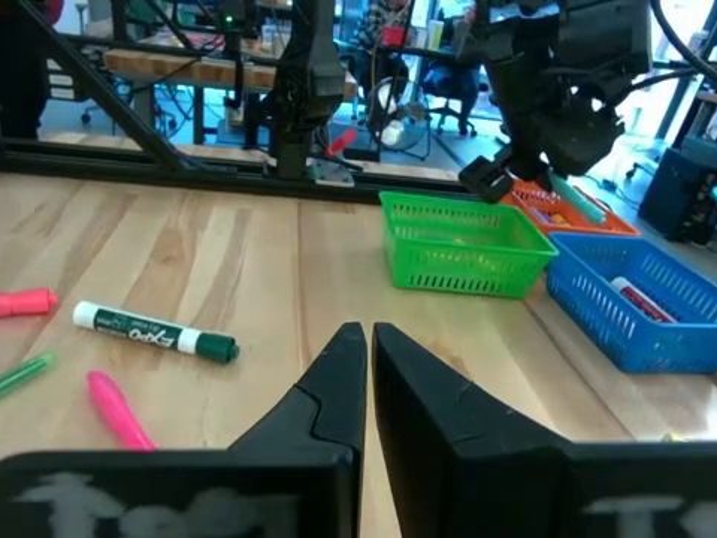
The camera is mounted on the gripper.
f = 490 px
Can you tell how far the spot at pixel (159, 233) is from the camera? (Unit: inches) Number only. 18.7
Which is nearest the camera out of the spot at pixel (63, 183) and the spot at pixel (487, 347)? spot at pixel (487, 347)
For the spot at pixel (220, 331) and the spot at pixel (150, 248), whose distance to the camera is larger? spot at pixel (150, 248)
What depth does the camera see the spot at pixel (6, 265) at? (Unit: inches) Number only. 15.2
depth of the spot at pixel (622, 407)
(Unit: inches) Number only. 14.1
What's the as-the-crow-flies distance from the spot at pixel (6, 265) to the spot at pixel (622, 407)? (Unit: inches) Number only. 19.4
